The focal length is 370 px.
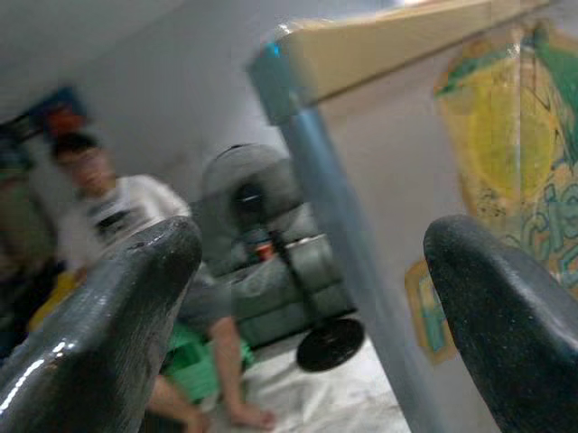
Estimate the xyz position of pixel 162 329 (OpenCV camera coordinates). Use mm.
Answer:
(-28, 26, 81)

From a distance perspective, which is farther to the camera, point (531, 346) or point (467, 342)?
point (467, 342)

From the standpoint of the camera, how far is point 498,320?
68mm

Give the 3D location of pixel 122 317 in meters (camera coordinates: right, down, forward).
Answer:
(-0.028, 0.018, 0.062)

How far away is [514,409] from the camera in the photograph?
0.067 m

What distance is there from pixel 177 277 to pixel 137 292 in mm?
20

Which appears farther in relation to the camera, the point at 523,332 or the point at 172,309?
the point at 172,309

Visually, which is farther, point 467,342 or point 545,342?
point 467,342

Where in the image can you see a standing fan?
(263, 225)

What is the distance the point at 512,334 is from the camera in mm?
64

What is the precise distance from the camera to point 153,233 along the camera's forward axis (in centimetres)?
8.4

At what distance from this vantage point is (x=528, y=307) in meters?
0.061

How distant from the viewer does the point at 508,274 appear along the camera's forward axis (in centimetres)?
6.7

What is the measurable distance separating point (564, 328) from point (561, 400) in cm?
1.1

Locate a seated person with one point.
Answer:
(117, 234)

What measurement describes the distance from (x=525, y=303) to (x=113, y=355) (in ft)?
0.229

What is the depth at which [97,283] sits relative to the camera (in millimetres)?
65

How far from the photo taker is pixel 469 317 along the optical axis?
79 millimetres
